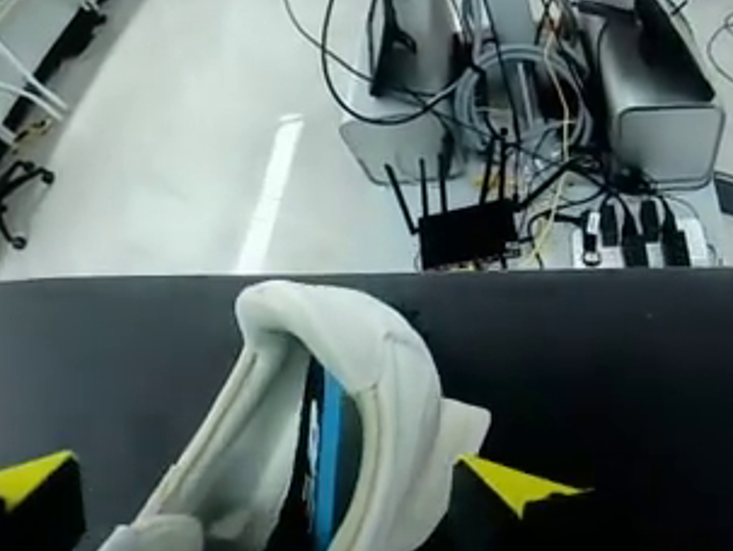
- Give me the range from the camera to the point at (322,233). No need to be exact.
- around 1.4 m
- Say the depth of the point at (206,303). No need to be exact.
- around 0.3 m
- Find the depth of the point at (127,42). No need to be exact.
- around 2.7 m
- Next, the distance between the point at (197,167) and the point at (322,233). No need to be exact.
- around 0.7 m
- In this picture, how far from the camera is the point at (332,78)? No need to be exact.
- around 1.7 m
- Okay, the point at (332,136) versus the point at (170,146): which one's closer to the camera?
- the point at (332,136)
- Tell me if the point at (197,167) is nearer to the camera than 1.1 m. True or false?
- false
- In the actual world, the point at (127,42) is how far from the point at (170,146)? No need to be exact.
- around 1.4 m
